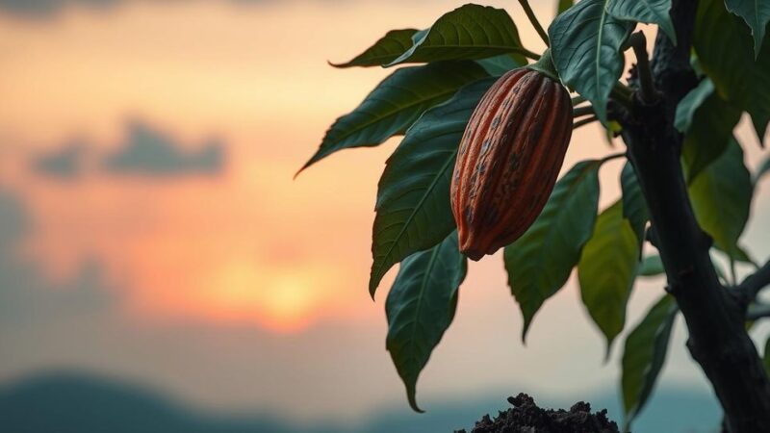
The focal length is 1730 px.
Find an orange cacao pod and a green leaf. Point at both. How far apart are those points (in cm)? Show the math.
Orange cacao pod: pixel (509, 159), depth ~ 148.2 cm
Green leaf: pixel (421, 184), depth ~ 161.7 cm
Offset in the image plane ~ 7.5 cm
Depth offset = 161.7 - 148.2 = 13.5 cm
Distance = sqrt(offset in the image plane**2 + depth offset**2) = sqrt(7.5**2 + 13.5**2) = 15.4 cm
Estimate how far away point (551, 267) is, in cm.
186.6
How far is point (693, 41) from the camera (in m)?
1.82
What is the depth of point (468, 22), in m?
1.65
